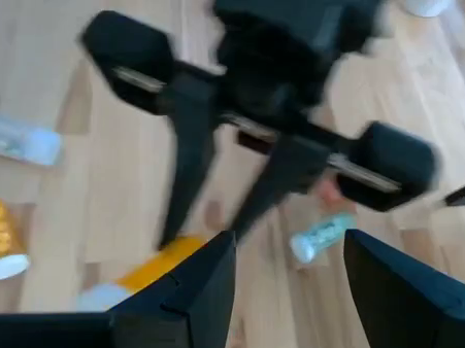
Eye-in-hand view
the white cap seen at (x=6, y=267) lateral offset from the fingertips - 0.208 metres left
the white cap seen at (x=6, y=267) z-depth - 0.252 metres
Hand cam up/down from the gripper axis for the white cap seen at (x=6, y=267) - Down
